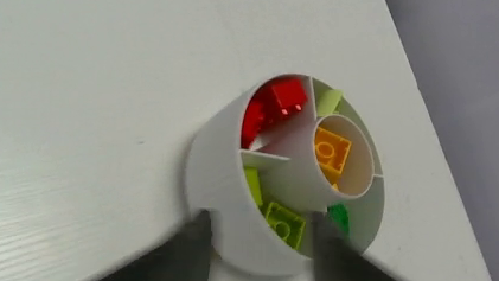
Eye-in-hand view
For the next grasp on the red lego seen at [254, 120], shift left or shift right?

Left

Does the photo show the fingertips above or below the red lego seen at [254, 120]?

Below

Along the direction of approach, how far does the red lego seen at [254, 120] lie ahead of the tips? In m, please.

0.151 m

